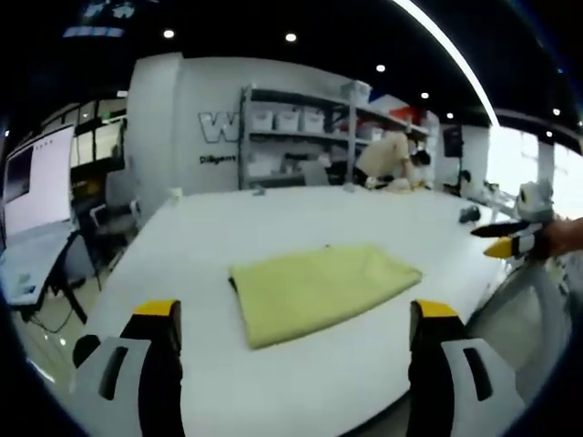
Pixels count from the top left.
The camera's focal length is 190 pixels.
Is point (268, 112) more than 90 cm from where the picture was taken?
Yes.

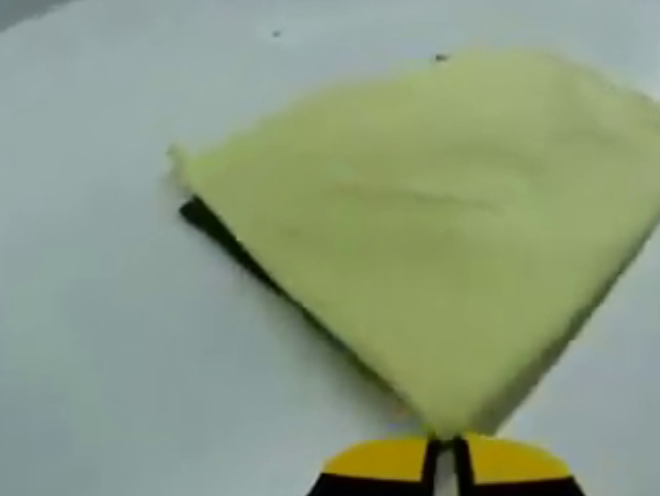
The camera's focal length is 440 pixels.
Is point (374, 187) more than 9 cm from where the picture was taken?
Yes.

